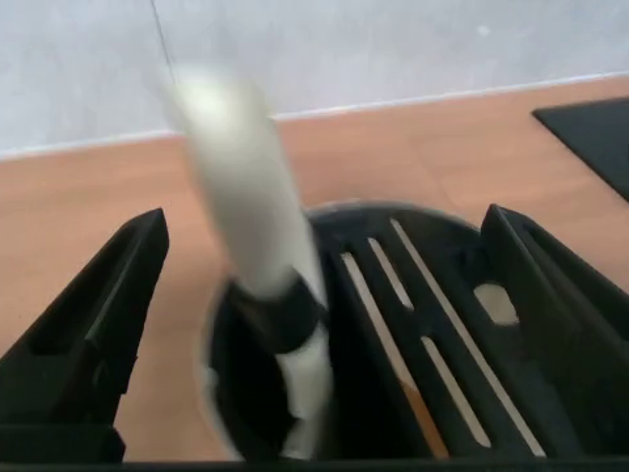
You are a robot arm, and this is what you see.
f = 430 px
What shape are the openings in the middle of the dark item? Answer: Long, narrow slots
Which one's nearer, the surface at x=144, y=108 or the surface at x=0, y=25? Answer: The surface at x=0, y=25.
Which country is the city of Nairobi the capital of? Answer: Nairobi is the capital of Kenya.
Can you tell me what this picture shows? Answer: A blurry pale rod-like object with a dark band stands over a round black slotted item on a wood-toned surface, with black gripper fingers at either side.
Compute the depth of the surface at x=1, y=156 in camera coordinates. Report lengths in centimetres. Roughly is fine. Answer: ~58cm.
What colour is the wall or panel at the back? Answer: It is a pale grey.
Looking at this photo, is the surface at x=349, y=131 farther from the camera than the black slotted lid at x=429, y=327? Answer: Yes.
